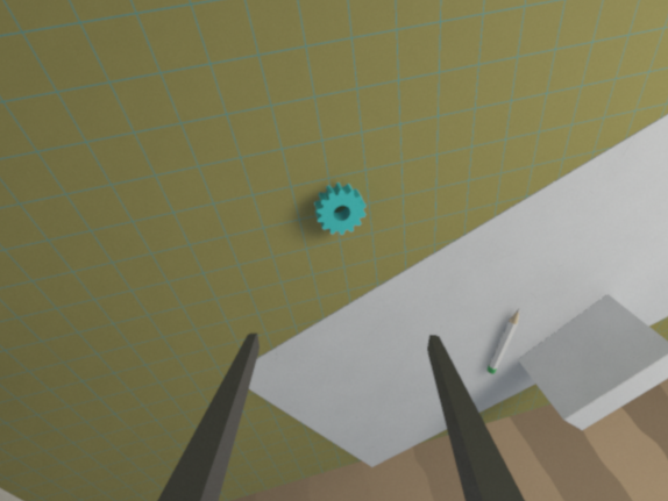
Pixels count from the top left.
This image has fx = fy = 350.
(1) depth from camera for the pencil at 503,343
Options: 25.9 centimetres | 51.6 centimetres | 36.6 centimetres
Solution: 36.6 centimetres
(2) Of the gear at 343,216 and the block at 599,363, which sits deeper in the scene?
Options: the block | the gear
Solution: the block
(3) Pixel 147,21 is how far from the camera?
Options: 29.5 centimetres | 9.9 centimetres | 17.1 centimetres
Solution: 17.1 centimetres
